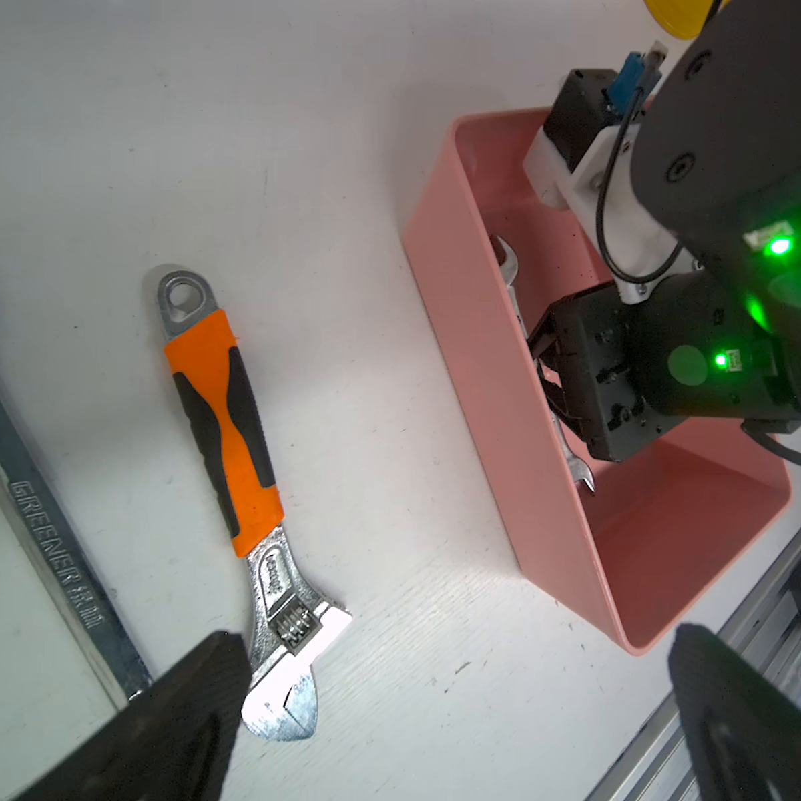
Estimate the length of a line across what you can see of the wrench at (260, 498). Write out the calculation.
True span ≈ 18.4 cm
Edge pixels: (220, 309), (310, 734)
Span in the image = √((310 - 220)² + (734 - 309)²) = 434 px
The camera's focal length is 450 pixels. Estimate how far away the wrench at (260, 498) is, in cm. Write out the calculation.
Depth = focal length × true span / span in the image = 450 × 18.4 / 434 = 19.1 cm
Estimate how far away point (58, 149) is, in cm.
19.1
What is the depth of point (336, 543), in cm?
22.5
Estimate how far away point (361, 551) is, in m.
0.230
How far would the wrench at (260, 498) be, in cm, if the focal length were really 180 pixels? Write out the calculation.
Depth = focal length × true span / span in the image = 180 × 18.4 / 434 = 7.6 cm
